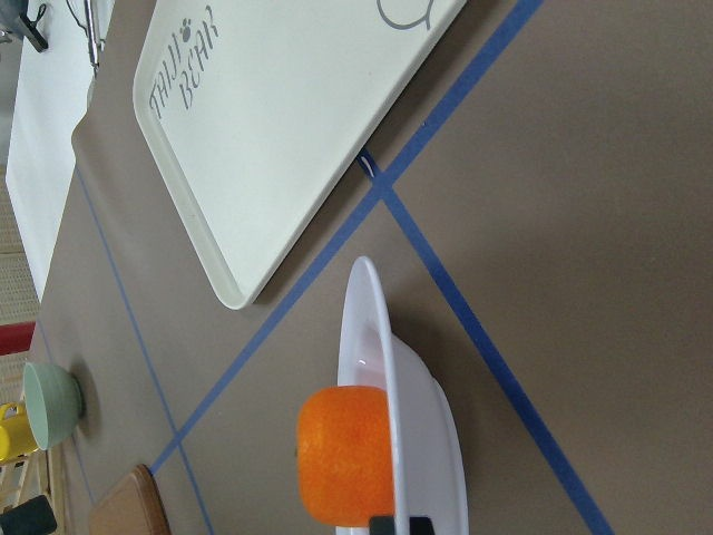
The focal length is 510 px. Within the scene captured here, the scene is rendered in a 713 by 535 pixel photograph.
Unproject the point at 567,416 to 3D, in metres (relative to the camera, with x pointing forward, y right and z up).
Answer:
(0.229, 0.093, -0.067)

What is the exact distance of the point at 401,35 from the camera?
271 millimetres

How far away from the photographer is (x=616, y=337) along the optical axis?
8.30 inches

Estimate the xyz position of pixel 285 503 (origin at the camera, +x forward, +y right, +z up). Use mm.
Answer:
(406, -57, -187)

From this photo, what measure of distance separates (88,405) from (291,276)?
0.567m

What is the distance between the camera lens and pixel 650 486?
0.681 ft

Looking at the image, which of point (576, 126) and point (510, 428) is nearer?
point (576, 126)

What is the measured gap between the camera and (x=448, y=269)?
0.881ft

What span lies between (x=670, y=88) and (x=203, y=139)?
0.346 metres

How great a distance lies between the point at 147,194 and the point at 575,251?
44.1 cm

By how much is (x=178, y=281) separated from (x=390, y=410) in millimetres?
376

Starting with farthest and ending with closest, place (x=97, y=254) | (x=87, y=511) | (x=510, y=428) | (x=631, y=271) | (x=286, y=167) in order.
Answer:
(x=87, y=511), (x=97, y=254), (x=286, y=167), (x=510, y=428), (x=631, y=271)

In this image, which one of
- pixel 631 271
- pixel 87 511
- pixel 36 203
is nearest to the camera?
pixel 631 271

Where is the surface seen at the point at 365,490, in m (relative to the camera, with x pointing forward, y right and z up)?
(0.207, 0.003, -0.091)

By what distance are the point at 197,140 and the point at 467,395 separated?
0.311m

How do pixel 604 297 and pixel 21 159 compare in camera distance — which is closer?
pixel 604 297

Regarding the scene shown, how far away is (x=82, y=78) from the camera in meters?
0.918

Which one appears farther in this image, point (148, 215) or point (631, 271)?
point (148, 215)

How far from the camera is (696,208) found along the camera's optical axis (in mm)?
187

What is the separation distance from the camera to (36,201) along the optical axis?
1263mm

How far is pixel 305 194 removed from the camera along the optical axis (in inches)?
13.42

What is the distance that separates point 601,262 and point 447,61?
12.2 cm

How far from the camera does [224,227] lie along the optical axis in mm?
422
